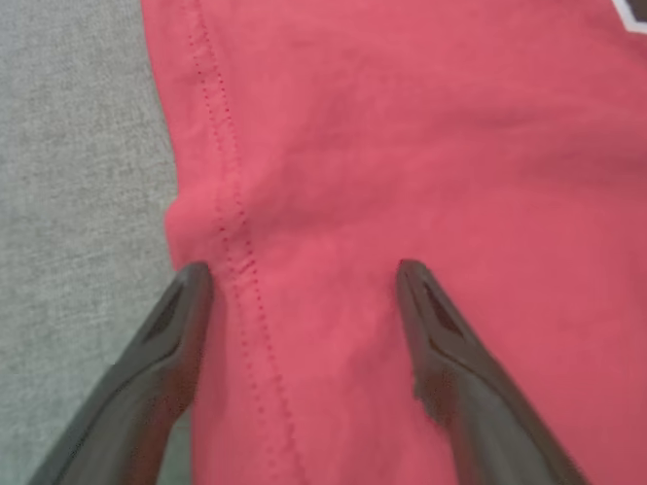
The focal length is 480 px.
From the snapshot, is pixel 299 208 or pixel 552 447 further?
pixel 299 208

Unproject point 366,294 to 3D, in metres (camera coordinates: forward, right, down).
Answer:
(0.100, 0.009, 0.011)

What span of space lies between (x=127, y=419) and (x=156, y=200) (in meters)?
0.061

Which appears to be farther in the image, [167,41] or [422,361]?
[167,41]

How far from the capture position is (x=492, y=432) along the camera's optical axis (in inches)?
2.73

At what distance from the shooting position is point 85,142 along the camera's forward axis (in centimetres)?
12.5

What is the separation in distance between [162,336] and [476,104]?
91mm

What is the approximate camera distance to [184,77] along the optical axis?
0.128 m

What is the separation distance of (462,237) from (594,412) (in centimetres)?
4.2

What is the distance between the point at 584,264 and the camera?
104 mm

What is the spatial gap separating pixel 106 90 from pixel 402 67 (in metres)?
0.085

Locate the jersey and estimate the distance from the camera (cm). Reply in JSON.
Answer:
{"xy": [506, 208], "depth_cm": 11.0}

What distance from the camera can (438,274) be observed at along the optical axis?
10.3 cm

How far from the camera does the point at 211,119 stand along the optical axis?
0.395ft

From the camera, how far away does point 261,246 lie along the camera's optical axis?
10.4 centimetres

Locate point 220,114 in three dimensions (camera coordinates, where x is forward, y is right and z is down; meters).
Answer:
(0.121, -0.026, -0.033)

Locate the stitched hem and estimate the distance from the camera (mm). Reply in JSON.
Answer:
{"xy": [233, 256], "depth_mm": 103}

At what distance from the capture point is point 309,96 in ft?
0.390

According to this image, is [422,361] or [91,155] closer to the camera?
[422,361]
